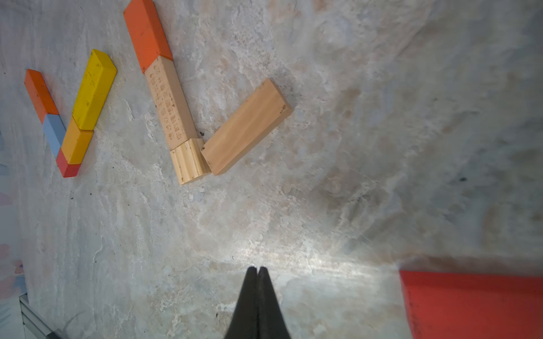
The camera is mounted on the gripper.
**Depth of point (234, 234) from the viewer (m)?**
roughly 0.166 meters

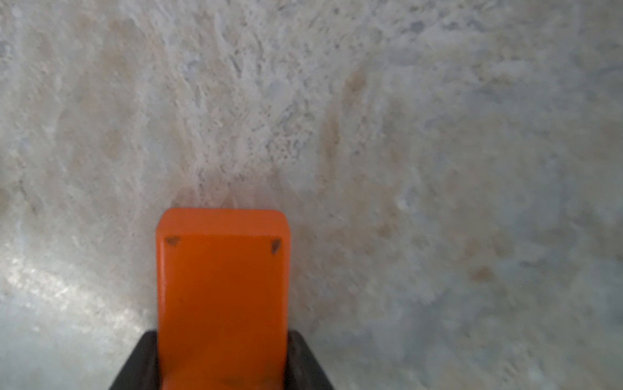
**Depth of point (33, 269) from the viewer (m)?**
roughly 0.085 meters

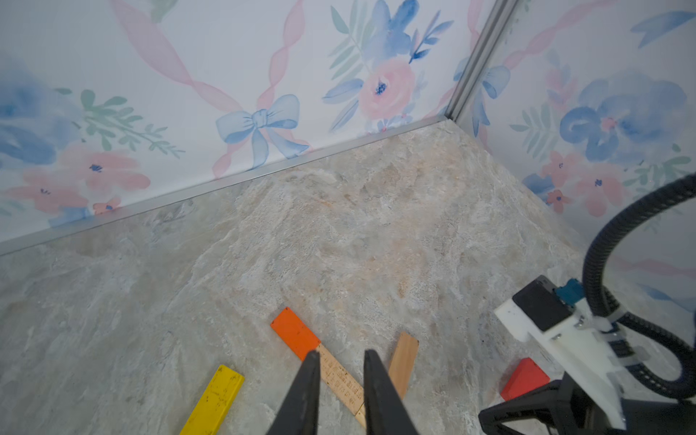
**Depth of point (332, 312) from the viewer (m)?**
roughly 0.331 meters

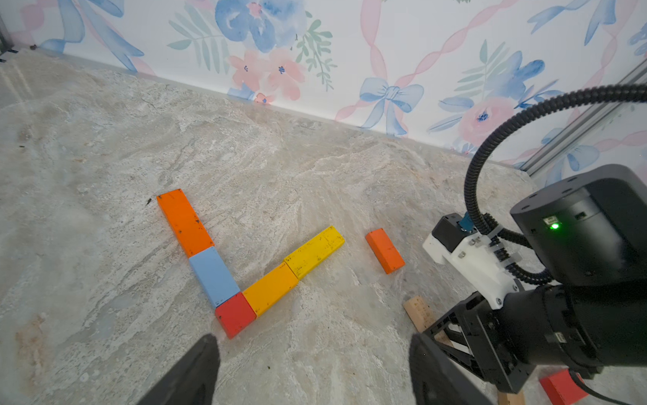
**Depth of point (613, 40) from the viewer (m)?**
roughly 0.531 meters

